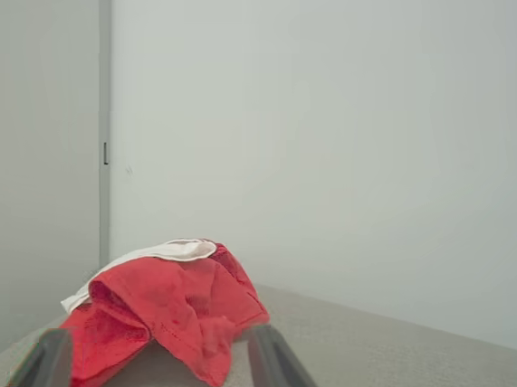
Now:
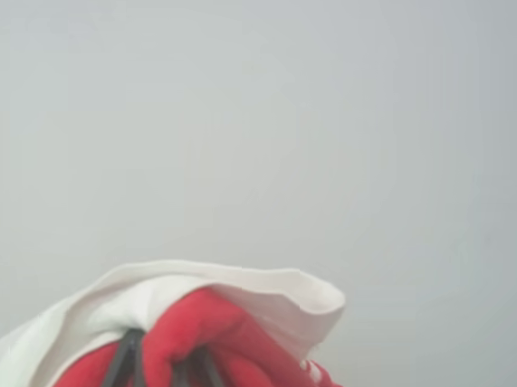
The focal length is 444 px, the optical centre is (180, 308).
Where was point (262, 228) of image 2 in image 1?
[378, 73]
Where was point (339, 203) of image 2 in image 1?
[446, 57]
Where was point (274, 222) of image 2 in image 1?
[389, 69]
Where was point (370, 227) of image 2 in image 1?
[467, 79]
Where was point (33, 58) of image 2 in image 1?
out of view
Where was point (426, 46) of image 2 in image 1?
out of view
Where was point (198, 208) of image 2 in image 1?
[330, 51]
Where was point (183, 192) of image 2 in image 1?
[320, 36]
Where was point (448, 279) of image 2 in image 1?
out of view
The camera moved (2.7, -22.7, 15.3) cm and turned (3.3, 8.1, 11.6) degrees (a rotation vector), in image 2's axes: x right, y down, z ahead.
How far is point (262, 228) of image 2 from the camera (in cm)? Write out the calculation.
Match in image 1: (378, 73)
Lens distortion: too large to triangulate
Depth by eye ≈ 45.8 cm
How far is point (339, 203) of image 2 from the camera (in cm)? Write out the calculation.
Match in image 1: (446, 57)
Lens distortion: too large to triangulate
Depth by eye ≈ 43.2 cm
